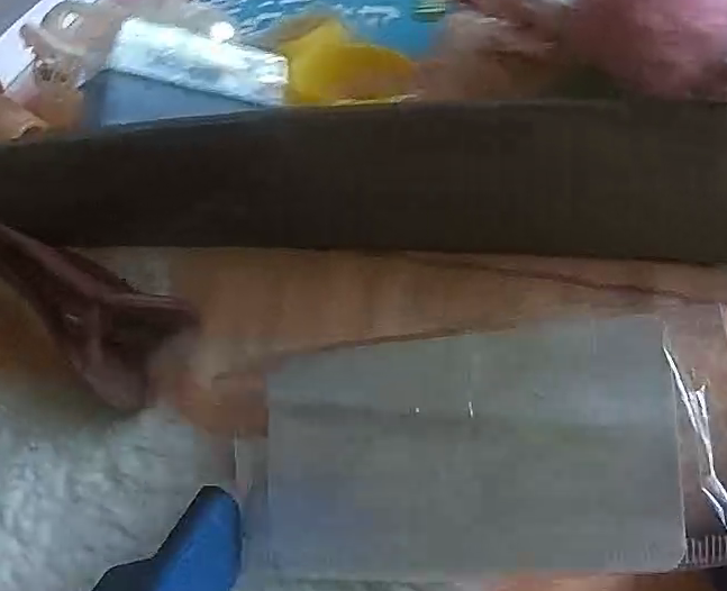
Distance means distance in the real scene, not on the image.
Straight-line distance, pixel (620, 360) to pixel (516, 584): 4.0 cm.
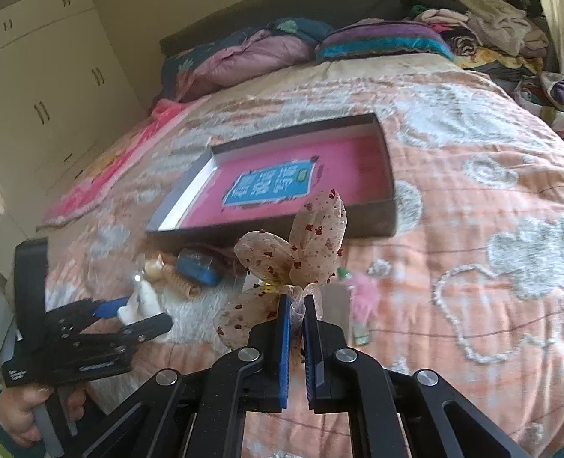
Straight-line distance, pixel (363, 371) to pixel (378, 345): 12.4 cm.
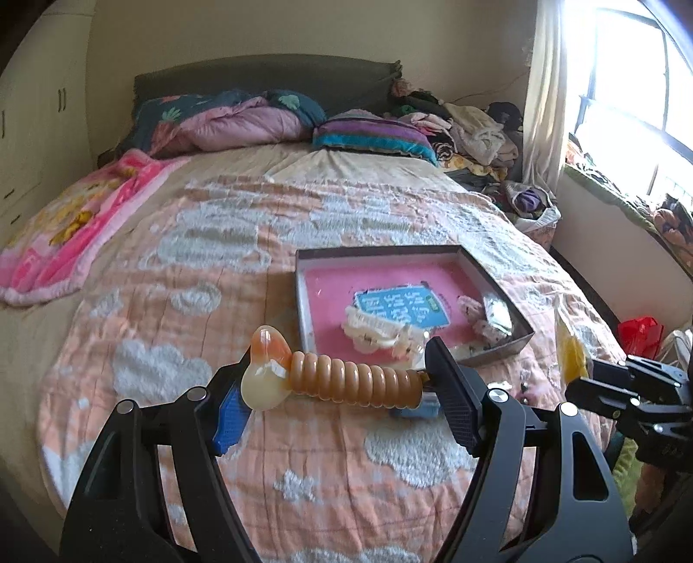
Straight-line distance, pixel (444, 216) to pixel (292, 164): 55.8 cm.
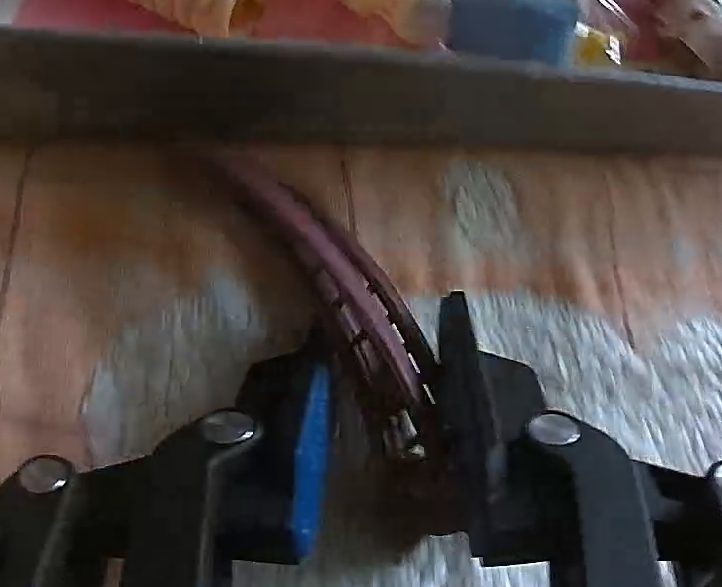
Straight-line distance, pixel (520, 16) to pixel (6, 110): 11.1 cm.
